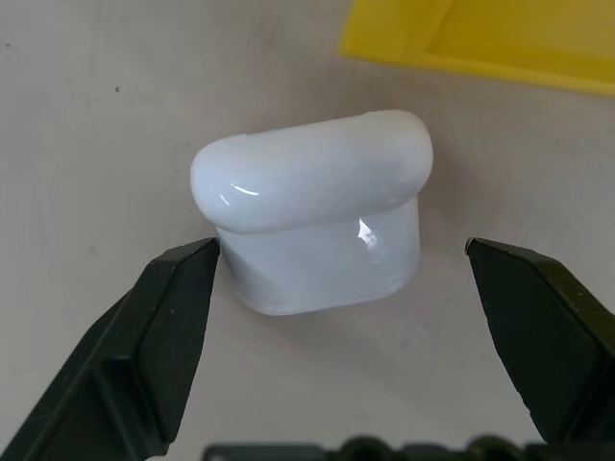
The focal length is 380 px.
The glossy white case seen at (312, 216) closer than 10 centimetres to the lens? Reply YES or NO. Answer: YES
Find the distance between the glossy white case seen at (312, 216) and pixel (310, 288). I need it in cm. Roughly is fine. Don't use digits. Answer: two centimetres
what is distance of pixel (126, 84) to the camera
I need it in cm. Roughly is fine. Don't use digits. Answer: ten centimetres
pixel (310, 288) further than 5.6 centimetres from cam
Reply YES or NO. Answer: YES
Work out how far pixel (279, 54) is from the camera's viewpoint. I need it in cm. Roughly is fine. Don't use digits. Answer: nine centimetres
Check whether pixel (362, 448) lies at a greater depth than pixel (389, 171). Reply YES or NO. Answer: NO
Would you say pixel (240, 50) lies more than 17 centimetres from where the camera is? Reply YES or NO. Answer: NO
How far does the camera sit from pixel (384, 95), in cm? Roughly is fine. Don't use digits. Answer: ten centimetres
